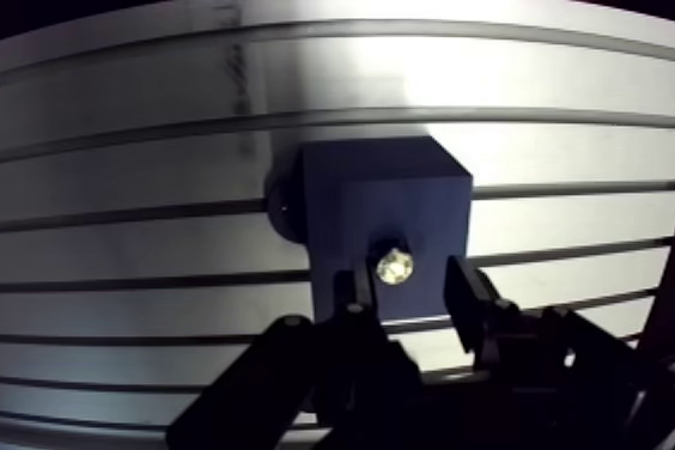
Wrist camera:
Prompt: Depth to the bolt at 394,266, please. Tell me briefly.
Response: 20 cm or so.

